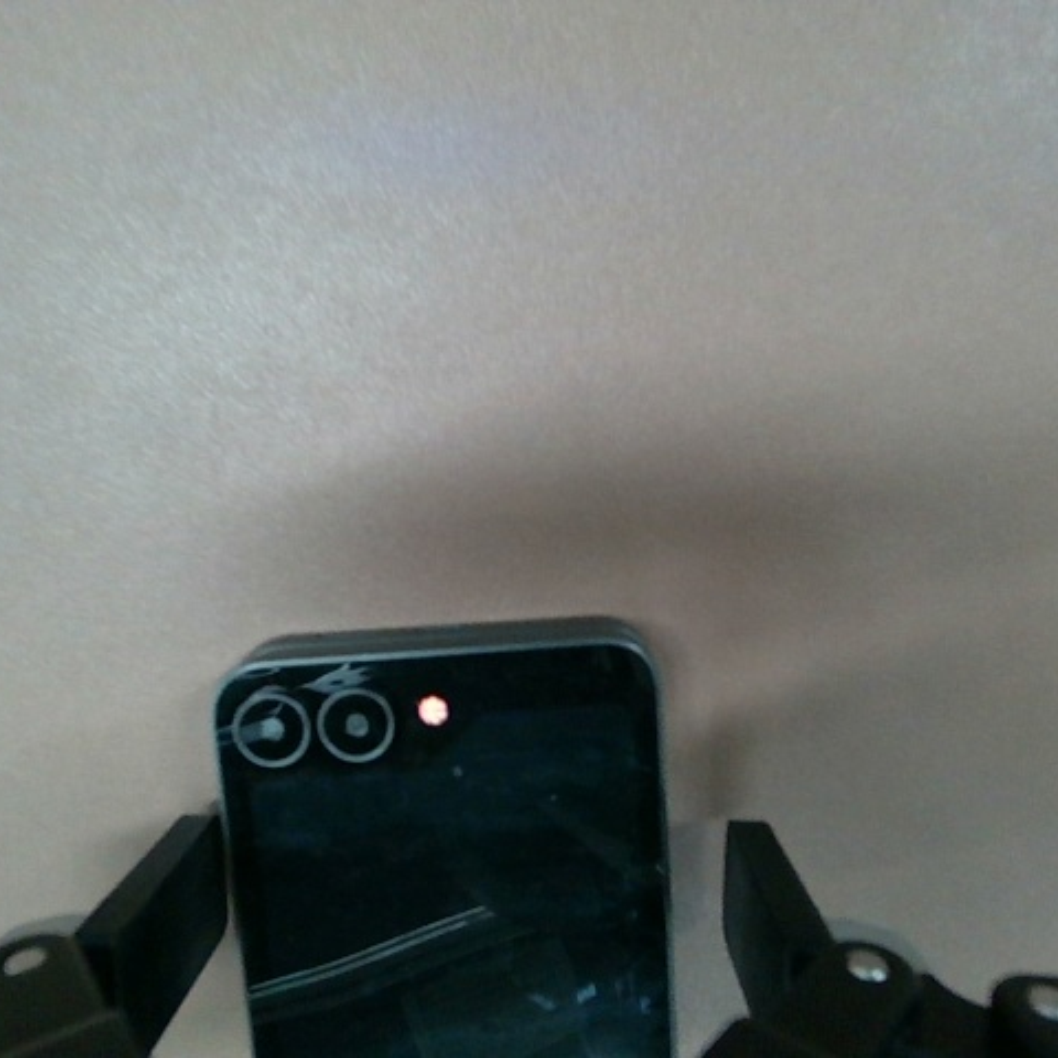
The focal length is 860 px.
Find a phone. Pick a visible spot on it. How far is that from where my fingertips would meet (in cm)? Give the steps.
Where the fingertips would meet: at (482, 843), depth ≈ 16.4 cm
Phone: at (448, 794), depth ≈ 14.1 cm
Forward = object depth - fingertip depth = 14.1 - 16.4 = -2.3 cm
Right of the fingertips ≈ -0.4 cm
Down from the fingertips ≈ -1.6 cm
Distance = sqrt(forward^2 + right^2 + down^2) = sqrt((-2.3)^2 + (-0.4)^2 + (-1.6)^2) = 2.8 cm
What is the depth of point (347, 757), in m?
0.140
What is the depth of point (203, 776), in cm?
15.3
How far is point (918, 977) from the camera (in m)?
0.103
